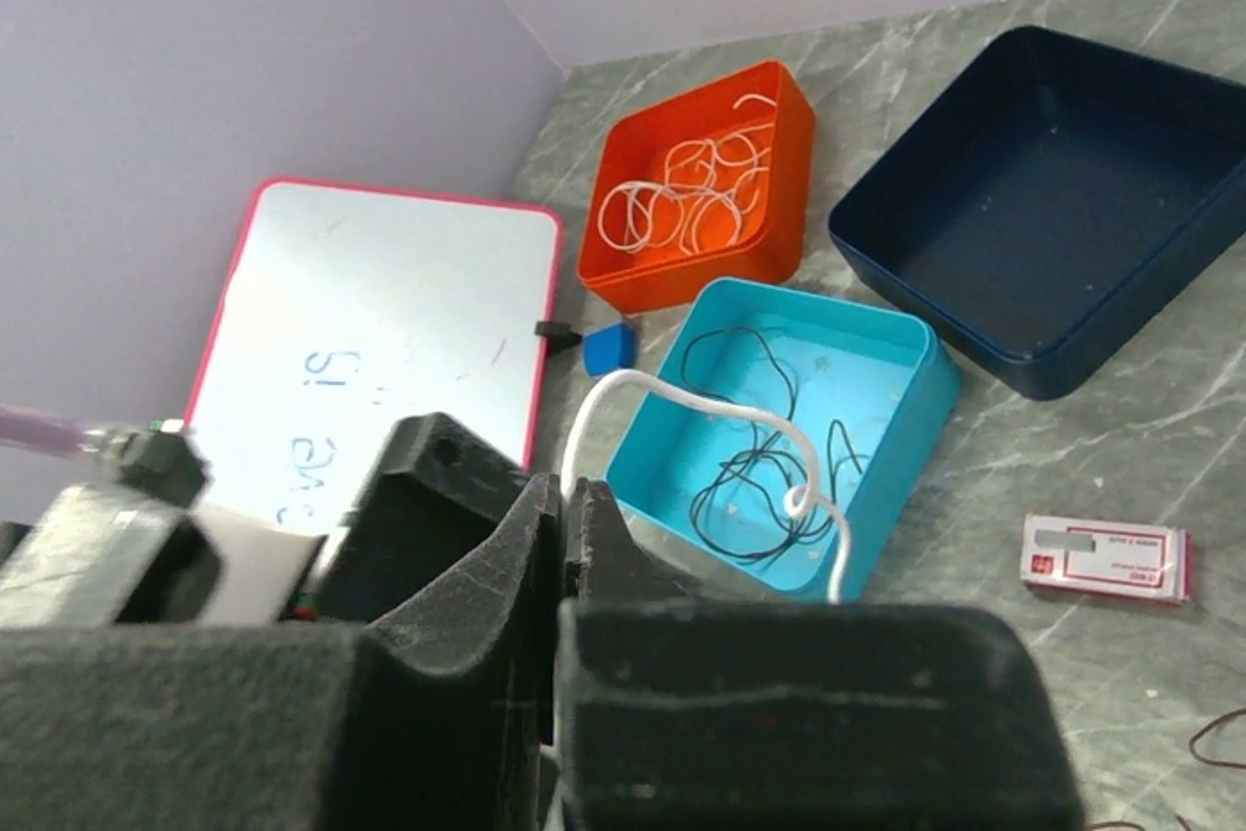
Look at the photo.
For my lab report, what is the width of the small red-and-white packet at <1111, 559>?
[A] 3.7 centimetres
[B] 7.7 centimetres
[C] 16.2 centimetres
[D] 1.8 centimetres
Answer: A
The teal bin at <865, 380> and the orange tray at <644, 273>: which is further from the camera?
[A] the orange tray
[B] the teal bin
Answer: A
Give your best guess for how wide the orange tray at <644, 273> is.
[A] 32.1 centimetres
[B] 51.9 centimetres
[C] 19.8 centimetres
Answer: C
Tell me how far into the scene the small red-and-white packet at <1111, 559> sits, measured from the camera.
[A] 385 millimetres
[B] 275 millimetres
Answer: A
